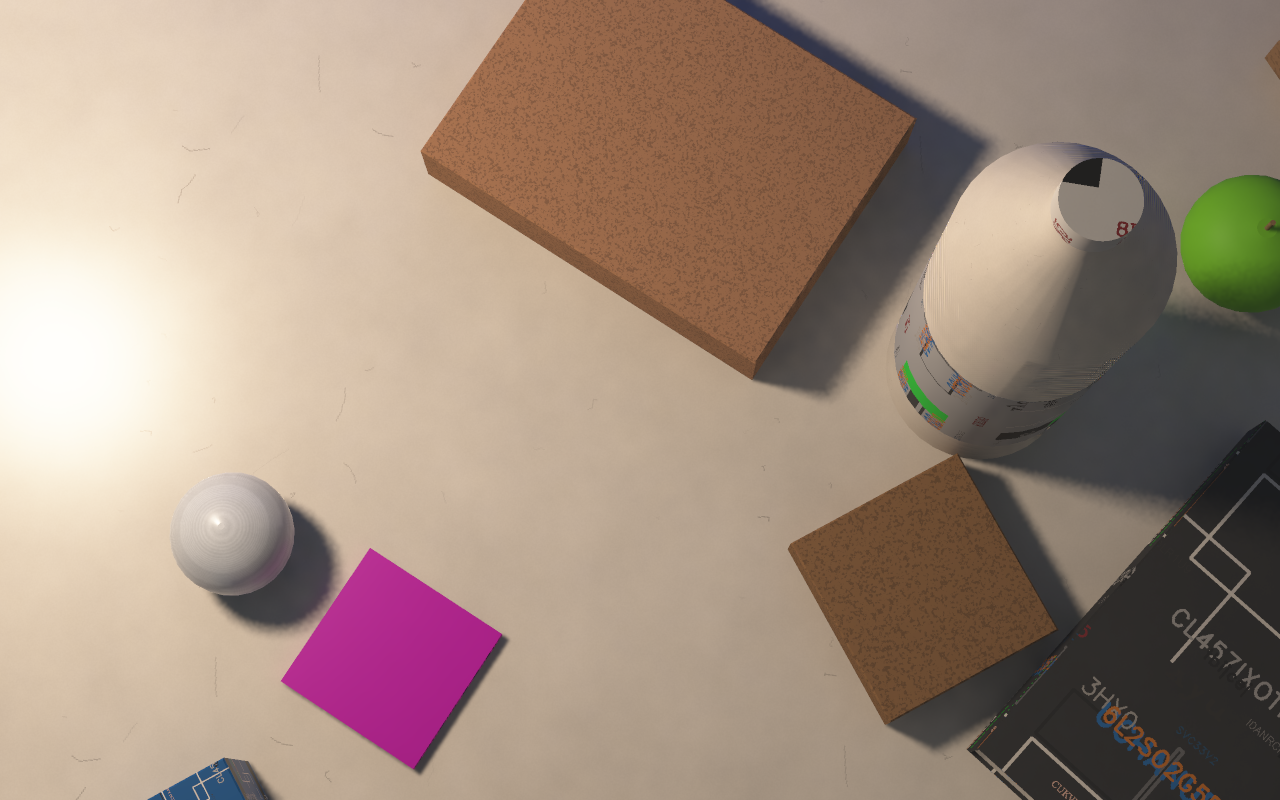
distance from camera to the bottle	86.7 cm
dist the box at (921,588) to the bottle at (1029,298)	25.0 cm
the ball camera distance	105.7 cm
